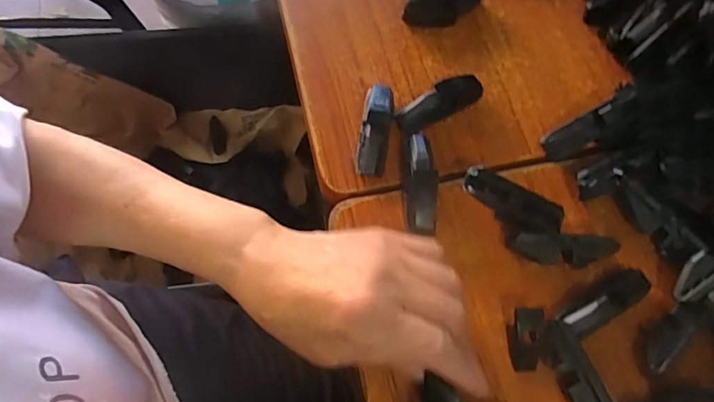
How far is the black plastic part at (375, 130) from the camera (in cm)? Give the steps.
Edges: (382, 84), (366, 177)
Actual size ~ 6.9 cm
Size in the image = sqrt((382 - 366)**2 + (177 - 84)**2) = 94 px
Focal length ~ 480 px
Depth = focal length * actual size / size in the image = 480 * 6.9 / 94 = 35.2 cm
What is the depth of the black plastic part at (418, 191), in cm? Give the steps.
Edges: (421, 133), (418, 234)
Actual size ~ 7.1 cm
Size in the image = sqrt((421 - 418)**2 + (234 - 133)**2) = 101 px
Depth = focal length * actual size / size in the image = 480 * 7.1 / 101 = 33.7 cm
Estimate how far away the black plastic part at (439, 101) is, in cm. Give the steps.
Edges: (396, 125), (479, 81)
Actual size ~ 7.1 cm
Size in the image = sqrt((479 - 396)**2 + (125 - 81)**2) = 94 px
Depth = focal length * actual size / size in the image = 480 * 7.1 / 94 = 36.3 cm
